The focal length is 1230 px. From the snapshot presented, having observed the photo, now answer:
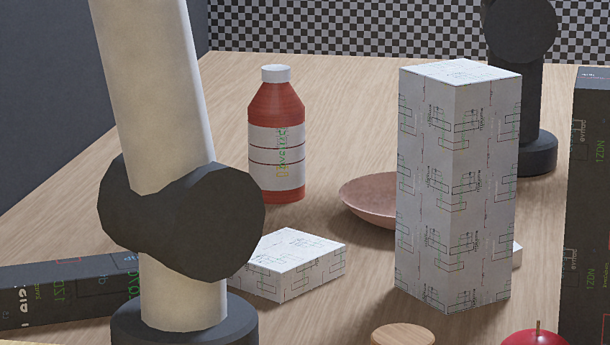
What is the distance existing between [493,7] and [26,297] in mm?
602

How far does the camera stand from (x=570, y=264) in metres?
0.89

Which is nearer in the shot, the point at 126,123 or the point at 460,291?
the point at 126,123

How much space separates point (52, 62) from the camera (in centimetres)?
135.9

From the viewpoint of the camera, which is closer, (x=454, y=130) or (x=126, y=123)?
(x=126, y=123)

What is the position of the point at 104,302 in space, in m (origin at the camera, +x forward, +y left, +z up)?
(1.003, 0.164, -0.106)

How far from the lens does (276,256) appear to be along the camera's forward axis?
105.6 centimetres

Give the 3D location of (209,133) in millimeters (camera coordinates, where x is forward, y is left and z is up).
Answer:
(873, 68, 28)

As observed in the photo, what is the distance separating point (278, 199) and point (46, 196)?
248 millimetres

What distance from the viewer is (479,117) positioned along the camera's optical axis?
38.17 inches

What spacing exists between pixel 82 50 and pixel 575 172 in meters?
0.75

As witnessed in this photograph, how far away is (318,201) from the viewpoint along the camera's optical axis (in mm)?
1283

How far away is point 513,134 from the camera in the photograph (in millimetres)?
993

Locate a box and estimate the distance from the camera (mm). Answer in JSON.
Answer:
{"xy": [456, 182], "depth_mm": 974}

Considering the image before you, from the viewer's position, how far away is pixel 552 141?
4.490 ft

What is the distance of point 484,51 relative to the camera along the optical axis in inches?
75.75

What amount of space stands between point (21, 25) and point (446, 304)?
0.55 m

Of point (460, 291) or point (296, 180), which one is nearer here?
point (460, 291)
